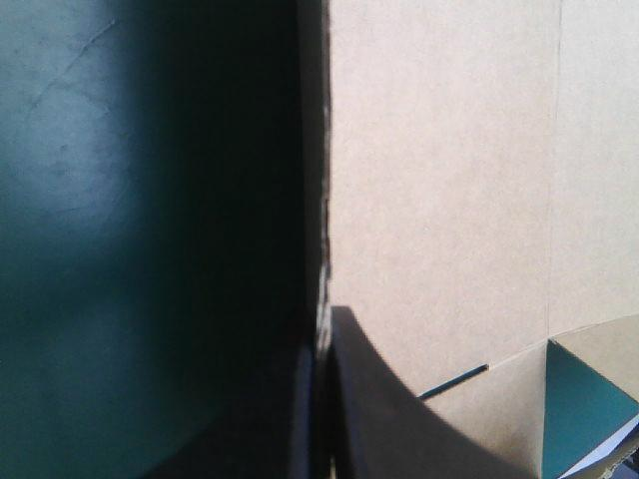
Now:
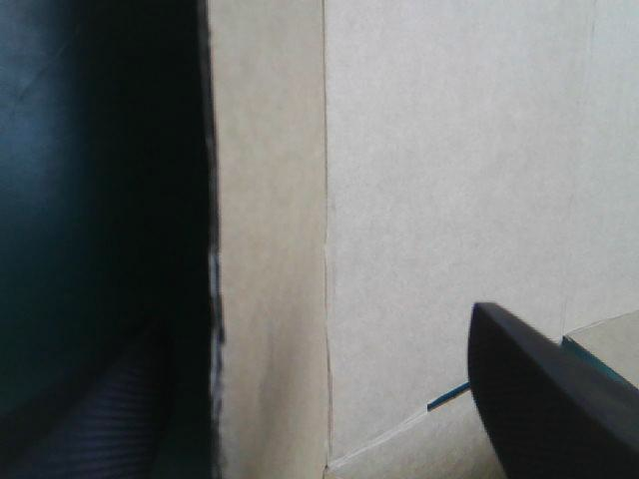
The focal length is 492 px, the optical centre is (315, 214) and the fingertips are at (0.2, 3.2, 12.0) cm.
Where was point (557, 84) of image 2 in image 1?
[526, 98]
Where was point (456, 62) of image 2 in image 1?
[427, 77]
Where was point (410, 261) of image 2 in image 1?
[391, 259]
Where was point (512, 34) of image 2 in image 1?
[480, 52]
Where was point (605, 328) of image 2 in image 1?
[591, 333]
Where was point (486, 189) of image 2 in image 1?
[462, 193]
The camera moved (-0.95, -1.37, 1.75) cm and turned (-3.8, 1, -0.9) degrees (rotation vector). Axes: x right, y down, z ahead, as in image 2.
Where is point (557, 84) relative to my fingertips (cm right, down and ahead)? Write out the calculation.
Match in image 1: (526, 98)
Lens distortion: small
Corrected for the turn = (526, 98) rotated by (3.8, -1, 0.9) degrees = (522, 67)
Disparity in x = 522 - 557 = -35 px
Pixels from centre = 522 - 315 = 207 px
Depth = (focal length * move right - pixels from centre * move ahead) / disparity = (492 * (-0.95) - 207 * 1.75) / (-35) = (-467.4 - 362.25) / (-35) = -829.65 / (-35) = 23.7 cm
Right of the camera ≈ 11.5 cm
Down from the camera ≈ -6.2 cm
From the fingertips = (right, down, depth) - fingertips = (11.5, -6.2, 23.7) - (0.2, 3.2, 12.0) = (11.3, -9.4, 11.7) cm
Would closing now pinch that exact spot? no
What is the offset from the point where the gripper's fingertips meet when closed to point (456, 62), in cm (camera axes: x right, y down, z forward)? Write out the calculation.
Match in image 1: (427, 77)
Lens distortion: small
Corrected for the turn = (427, 77) rotated by (3.8, -1, 0.9) degrees = (423, 43)
Disparity in x = 423 - 456 = -33 px
Pixels from centre = 423 - 315 = 108 px
Depth = (focal length * move right - pixels from centre * move ahead) / disparity = (492 * (-0.95) - 108 * 1.75) / (-33) = (-467.4 - 189) / (-33) = -656.4 / (-33) = 19.9 cm
Right of the camera = (x - centre x) * depth / focal length = (456 - 315) * 19.9 / 492 = 5.7 cm
Down from the camera = (y - centre y) * depth / focal length = (62 - 214) * 19.9 / 492 = -6.1 cm
From the fingertips = (right, down, depth) - fingertips = (5.7, -6.1, 19.9) - (0.2, 3.2, 12.0) = (5.5, -9.3, 7.9) cm
Would closing now pinch that exact spot? no
